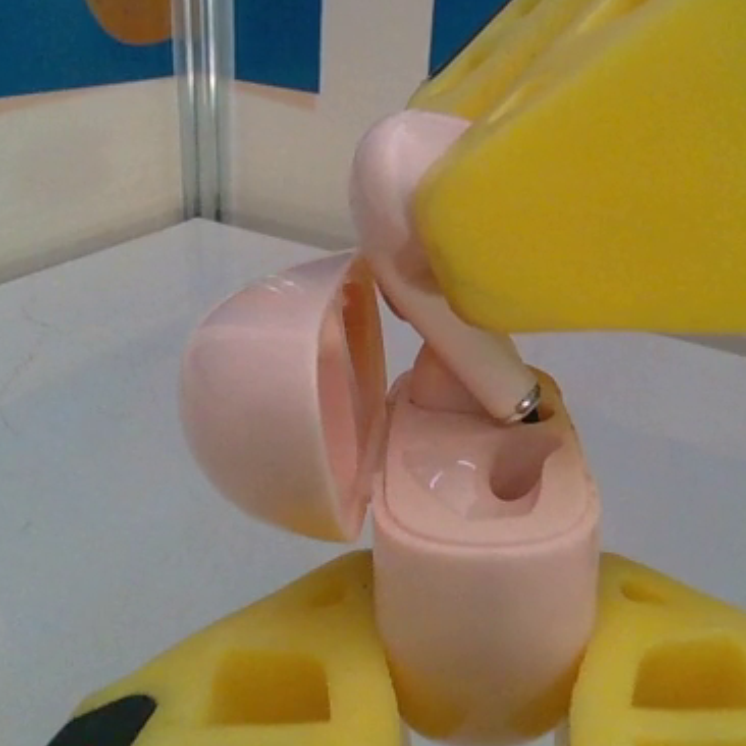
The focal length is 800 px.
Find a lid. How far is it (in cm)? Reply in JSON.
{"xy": [284, 367], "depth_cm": 6.7}
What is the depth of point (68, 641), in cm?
30.6
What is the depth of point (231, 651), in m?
0.068
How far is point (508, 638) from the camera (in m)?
0.065
